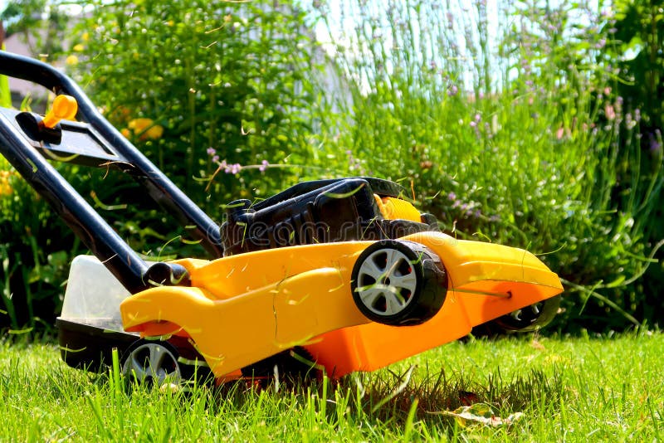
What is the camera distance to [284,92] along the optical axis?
10.8 feet

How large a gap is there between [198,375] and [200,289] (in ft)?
0.61

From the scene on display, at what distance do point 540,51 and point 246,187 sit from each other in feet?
4.45

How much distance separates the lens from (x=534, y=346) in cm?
266

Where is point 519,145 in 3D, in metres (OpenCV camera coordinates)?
(0.73, -0.29, 2.98)

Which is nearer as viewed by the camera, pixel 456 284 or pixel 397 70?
pixel 456 284

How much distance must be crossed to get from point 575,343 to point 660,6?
1759mm

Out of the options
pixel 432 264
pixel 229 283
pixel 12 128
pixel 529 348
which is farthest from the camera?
pixel 529 348

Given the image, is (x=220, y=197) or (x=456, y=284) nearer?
(x=456, y=284)

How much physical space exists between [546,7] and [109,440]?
262cm

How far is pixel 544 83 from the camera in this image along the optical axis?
10.7 feet

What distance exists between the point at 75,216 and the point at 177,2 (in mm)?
1738

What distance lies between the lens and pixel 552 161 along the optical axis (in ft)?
9.85

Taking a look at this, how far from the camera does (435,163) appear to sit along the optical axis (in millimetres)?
2914

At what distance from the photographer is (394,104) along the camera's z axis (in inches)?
118

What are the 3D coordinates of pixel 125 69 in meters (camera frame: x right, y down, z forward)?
(-0.87, -0.64, 3.26)

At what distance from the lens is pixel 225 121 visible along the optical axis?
3.28 metres

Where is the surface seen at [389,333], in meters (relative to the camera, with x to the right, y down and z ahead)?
(0.13, 0.25, 1.72)

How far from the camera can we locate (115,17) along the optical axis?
132 inches

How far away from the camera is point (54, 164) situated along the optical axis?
3.32 m

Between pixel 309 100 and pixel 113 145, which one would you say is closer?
pixel 113 145

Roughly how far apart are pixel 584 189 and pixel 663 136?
1.84 feet

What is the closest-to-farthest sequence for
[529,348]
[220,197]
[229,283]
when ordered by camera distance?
1. [229,283]
2. [529,348]
3. [220,197]
